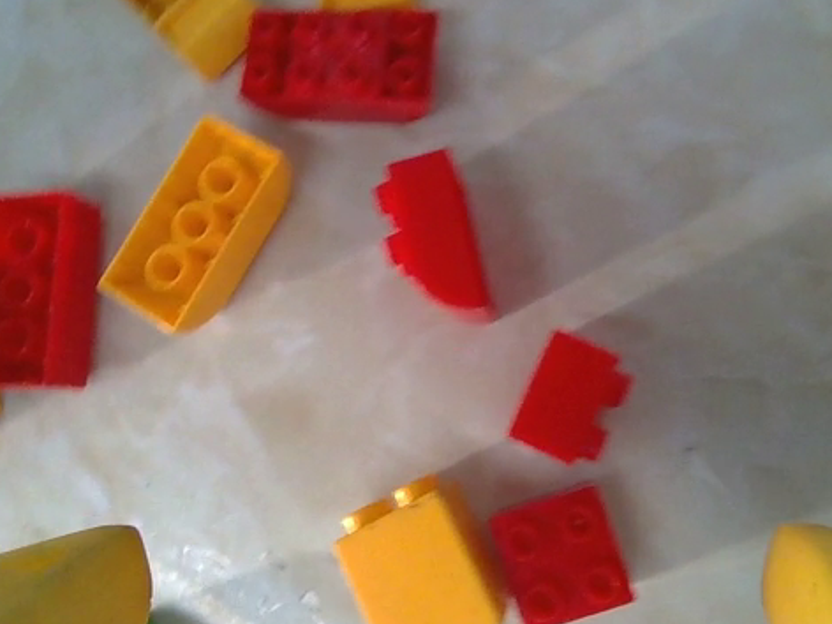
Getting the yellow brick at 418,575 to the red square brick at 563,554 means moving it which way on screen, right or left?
Right
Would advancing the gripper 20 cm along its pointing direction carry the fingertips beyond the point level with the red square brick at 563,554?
Yes
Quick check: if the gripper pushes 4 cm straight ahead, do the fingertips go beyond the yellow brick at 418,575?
No
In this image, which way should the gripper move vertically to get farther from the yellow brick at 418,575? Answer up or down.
Up
